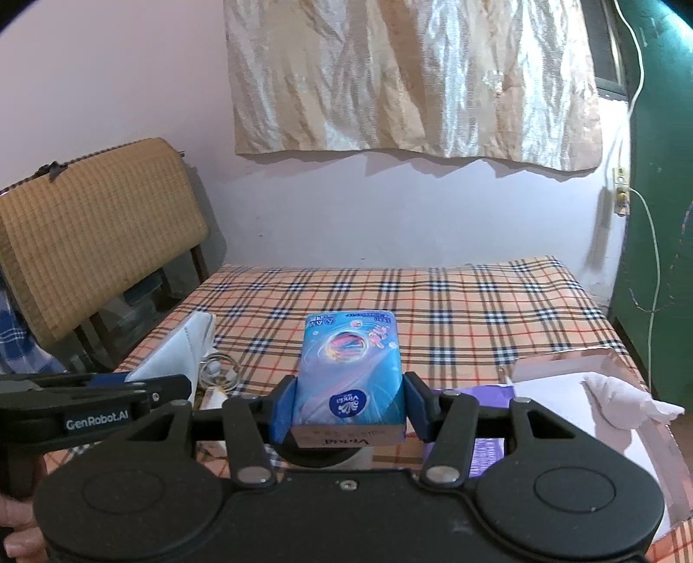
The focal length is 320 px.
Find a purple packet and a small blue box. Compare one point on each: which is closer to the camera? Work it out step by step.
Purple packet: at (489, 396), depth: about 28.5 cm
Small blue box: at (350, 393), depth: about 12.2 cm
Compare the depths: 12.2 < 28.5
Answer: small blue box
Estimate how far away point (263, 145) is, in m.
0.998
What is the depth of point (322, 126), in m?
0.952
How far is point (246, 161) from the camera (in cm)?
110.9
